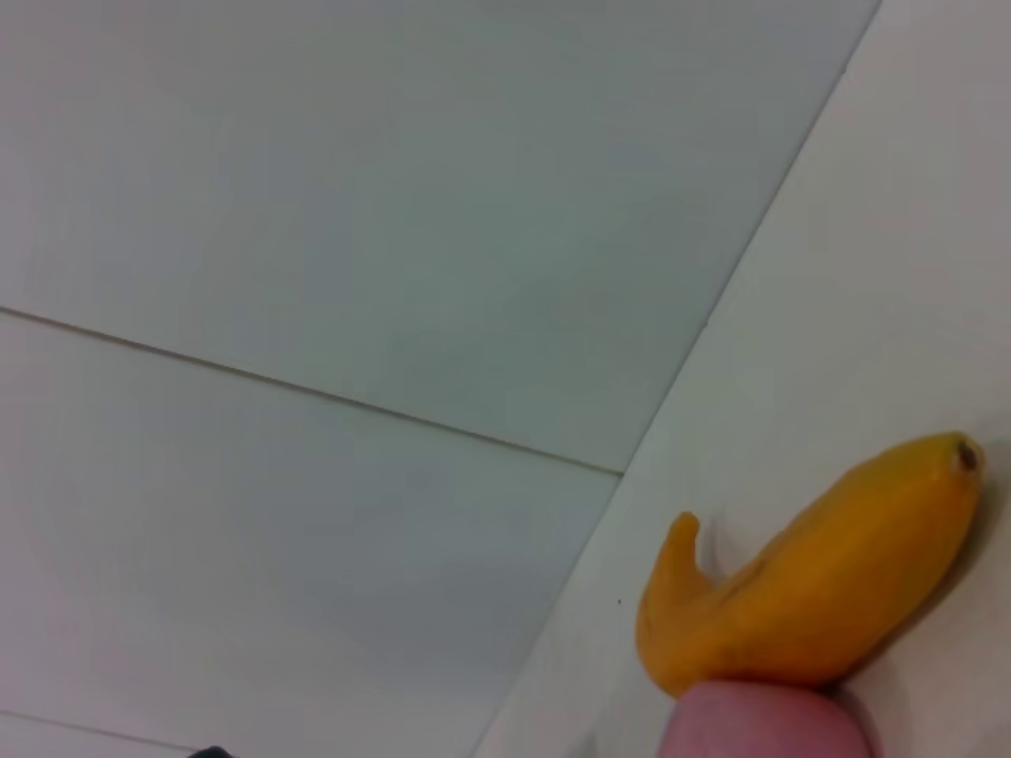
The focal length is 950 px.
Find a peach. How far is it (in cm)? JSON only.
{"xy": [768, 724], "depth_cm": 26.6}
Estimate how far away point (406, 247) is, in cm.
47.1
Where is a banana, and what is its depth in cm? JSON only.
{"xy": [822, 569], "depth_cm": 26.2}
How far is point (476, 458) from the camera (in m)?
0.559
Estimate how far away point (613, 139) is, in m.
0.430
